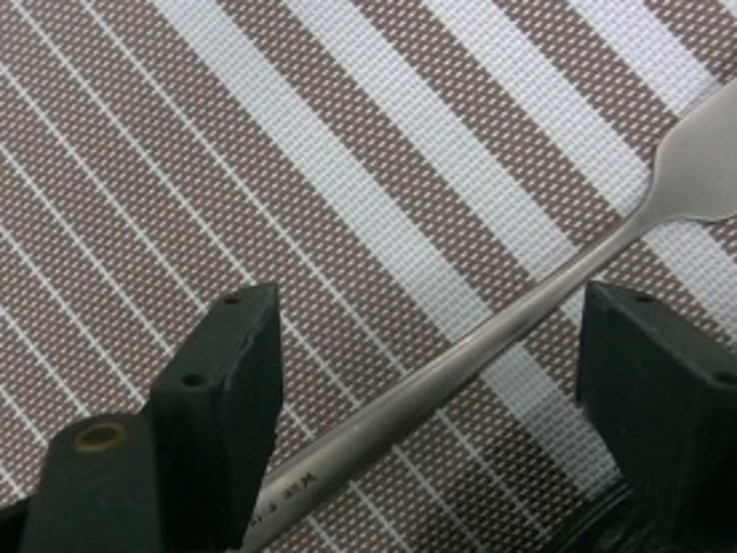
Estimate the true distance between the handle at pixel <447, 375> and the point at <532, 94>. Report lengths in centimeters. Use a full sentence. The straight-line distance between the handle at pixel <447, 375> and the point at <532, 94> is 6.4 cm.
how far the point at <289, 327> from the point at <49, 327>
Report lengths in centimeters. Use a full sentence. Measured point to point, the point at <289, 327> and the point at <49, 327> are 5.8 cm apart.
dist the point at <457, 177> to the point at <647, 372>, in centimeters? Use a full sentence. distance from the point at <457, 177> to the point at <647, 372> is roughly 6.5 cm
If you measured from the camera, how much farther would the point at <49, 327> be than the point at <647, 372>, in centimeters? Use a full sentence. Relative to the camera, the point at <49, 327> is deeper than the point at <647, 372> by 6.2 cm.
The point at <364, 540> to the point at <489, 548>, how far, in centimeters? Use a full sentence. From the point at <364, 540> to the point at <489, 548> it is 2.8 cm.
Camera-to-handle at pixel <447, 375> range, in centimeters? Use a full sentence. In this image, the depth of the handle at pixel <447, 375> is roughly 12.5 cm.
